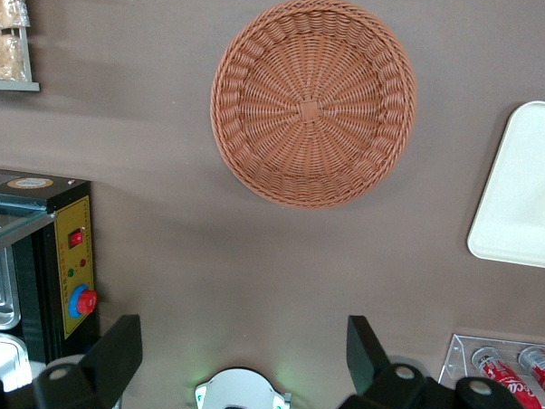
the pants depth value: Pants not visible.
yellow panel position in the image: <72, 268>
